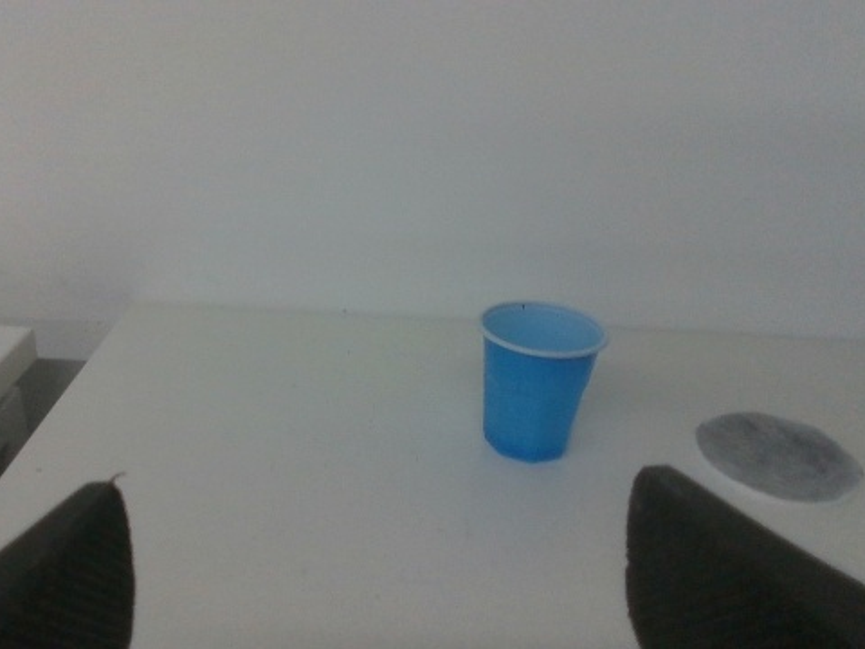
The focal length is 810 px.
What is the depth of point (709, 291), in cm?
63.4
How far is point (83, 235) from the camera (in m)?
0.639
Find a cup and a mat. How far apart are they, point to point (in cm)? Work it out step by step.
Cup: at (539, 377), depth ≈ 44.1 cm
Mat: at (781, 457), depth ≈ 47.6 cm
Gap in the image plane ≈ 15.5 cm
Depth gap = 47.6 - 44.1 = 3.5 cm
Straight-line distance = sqrt(gap in the image plane^2 + depth gap^2) = sqrt(15.5^2 + 3.5^2) = 15.9 cm
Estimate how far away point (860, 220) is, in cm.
60.3
